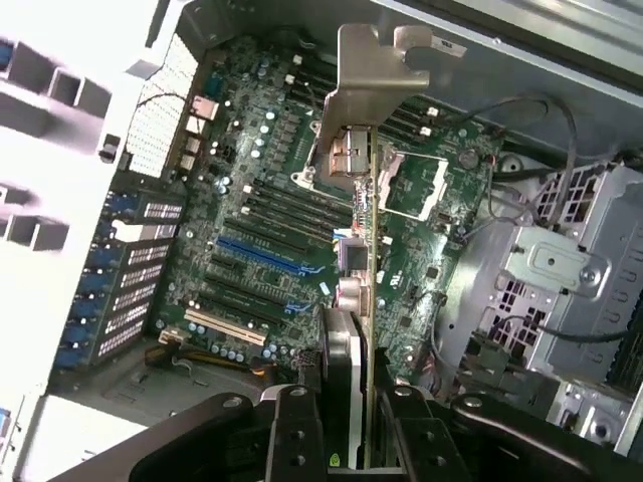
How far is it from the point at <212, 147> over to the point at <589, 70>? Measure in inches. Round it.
That's roughly 13 inches.
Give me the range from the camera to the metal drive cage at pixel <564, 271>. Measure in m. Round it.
0.34 metres or so.
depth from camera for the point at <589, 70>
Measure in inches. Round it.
That's 10 inches.
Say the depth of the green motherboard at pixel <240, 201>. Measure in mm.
It's roughly 406 millimetres from the lens.
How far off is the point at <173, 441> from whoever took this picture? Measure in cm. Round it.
I'd say 8 centimetres.
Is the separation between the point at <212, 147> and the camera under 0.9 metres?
Yep
